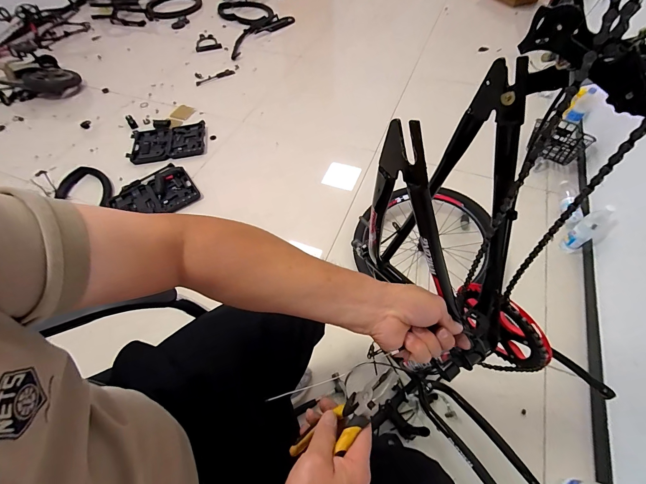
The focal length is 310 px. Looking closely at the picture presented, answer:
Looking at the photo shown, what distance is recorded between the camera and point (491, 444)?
0.825 m

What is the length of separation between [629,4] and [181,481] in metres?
0.559

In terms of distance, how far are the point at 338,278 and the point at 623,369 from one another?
937mm

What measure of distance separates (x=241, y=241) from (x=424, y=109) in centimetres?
244.3

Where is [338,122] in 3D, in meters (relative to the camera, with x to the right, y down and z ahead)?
(0.115, -0.921, 2.367)

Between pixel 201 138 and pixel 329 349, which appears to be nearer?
pixel 329 349

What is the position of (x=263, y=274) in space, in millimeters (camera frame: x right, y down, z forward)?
(-63, 35, 326)

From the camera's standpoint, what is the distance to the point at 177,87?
1.945 metres

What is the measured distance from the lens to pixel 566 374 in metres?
0.912

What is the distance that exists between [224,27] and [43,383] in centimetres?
278.9

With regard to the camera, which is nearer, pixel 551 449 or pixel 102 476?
pixel 102 476

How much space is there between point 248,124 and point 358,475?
5.785 feet

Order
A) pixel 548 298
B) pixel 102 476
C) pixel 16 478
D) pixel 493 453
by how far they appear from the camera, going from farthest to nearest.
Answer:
pixel 548 298, pixel 493 453, pixel 102 476, pixel 16 478

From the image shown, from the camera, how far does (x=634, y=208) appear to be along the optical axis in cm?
101.3

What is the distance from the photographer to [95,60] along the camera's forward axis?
7.007 feet

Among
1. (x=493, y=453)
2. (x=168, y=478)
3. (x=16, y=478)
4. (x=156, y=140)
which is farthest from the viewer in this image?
(x=156, y=140)

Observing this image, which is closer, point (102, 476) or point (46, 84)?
point (102, 476)

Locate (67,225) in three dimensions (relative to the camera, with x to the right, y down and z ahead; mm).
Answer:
(-188, -12, 225)

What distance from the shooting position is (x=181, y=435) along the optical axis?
36.8 centimetres

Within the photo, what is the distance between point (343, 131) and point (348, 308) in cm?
224.3

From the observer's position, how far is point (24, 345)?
0.211m

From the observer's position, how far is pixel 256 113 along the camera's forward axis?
179.5cm

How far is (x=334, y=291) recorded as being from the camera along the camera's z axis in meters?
0.341
